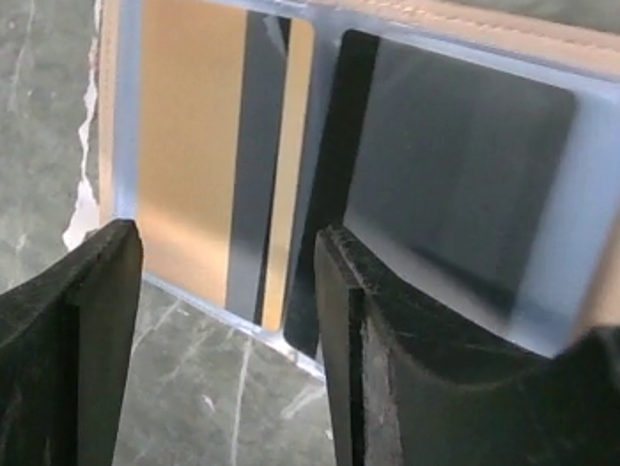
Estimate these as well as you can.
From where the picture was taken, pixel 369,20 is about 16 centimeters away.
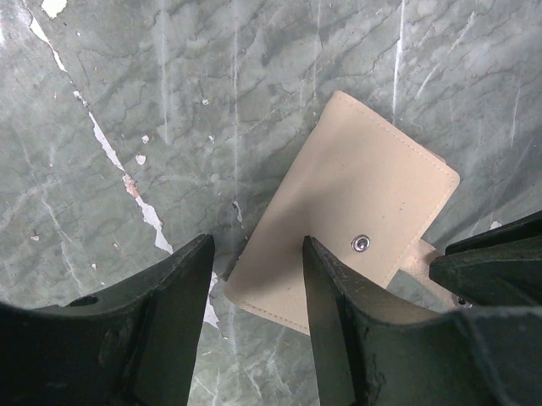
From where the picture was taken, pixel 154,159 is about 14 centimeters away.
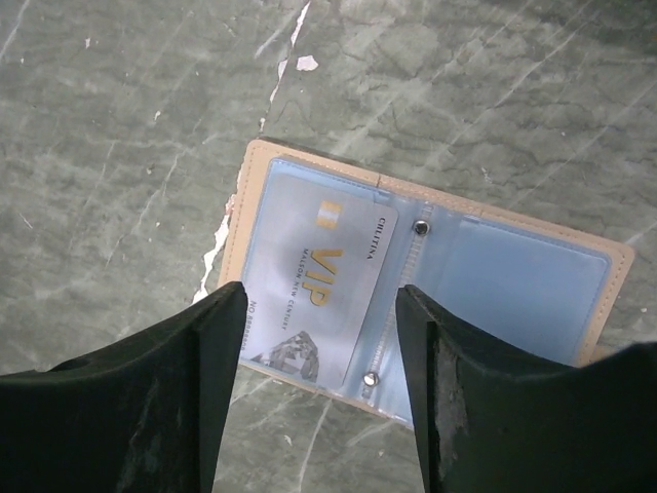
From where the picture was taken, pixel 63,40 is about 19 centimeters away.
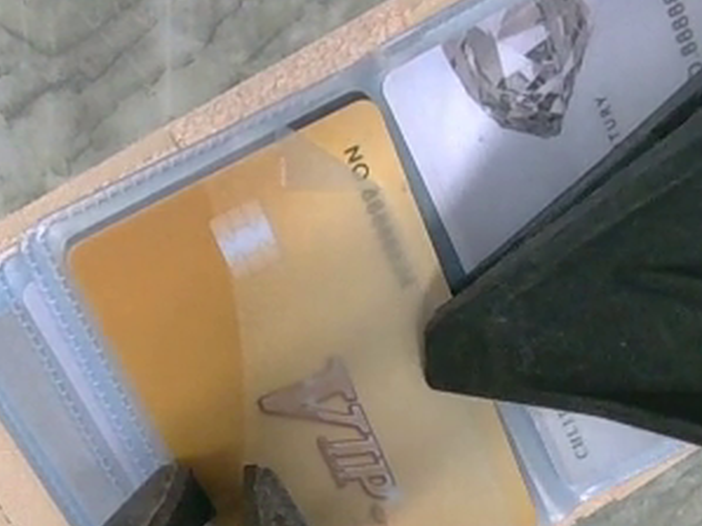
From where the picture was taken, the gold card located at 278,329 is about 15 centimeters away.
